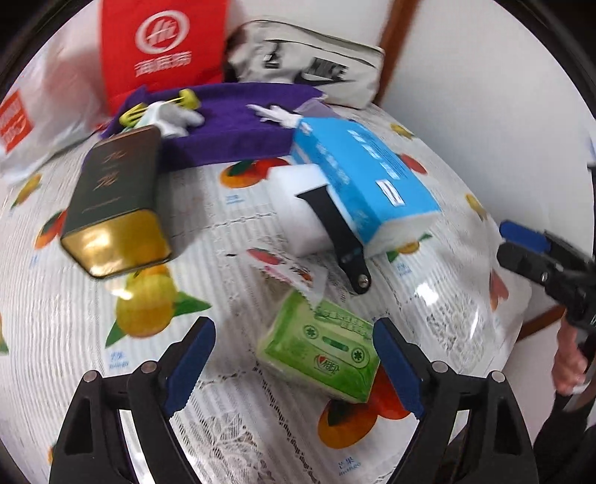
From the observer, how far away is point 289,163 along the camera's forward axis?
0.254 meters

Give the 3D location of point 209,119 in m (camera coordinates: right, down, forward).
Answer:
(-0.127, -0.209, 0.281)

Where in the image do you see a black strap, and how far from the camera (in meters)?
(335, 231), 0.171 meters

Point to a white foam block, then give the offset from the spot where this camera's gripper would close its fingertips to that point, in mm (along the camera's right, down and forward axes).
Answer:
(294, 209), offset (1, -73, 42)

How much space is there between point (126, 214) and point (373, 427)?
21.4cm

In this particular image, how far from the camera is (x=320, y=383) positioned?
11.3cm

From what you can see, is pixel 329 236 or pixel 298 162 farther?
pixel 298 162

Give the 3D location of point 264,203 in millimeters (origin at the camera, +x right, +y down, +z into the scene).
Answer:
(-29, -52, 213)

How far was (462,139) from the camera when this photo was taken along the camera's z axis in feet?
1.395

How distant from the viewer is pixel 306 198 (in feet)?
0.569

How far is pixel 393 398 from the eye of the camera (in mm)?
136

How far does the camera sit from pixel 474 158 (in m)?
0.418

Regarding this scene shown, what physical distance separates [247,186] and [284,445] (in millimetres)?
226

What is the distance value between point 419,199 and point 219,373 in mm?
205

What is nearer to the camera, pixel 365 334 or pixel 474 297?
pixel 365 334

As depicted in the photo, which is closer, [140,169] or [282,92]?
[140,169]

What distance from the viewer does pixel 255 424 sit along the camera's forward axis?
0.114m

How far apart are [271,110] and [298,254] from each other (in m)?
0.248

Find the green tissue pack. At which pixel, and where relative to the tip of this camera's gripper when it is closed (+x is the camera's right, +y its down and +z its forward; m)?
[324,354], offset (0.017, 0.019, -0.010)

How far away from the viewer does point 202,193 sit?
206mm
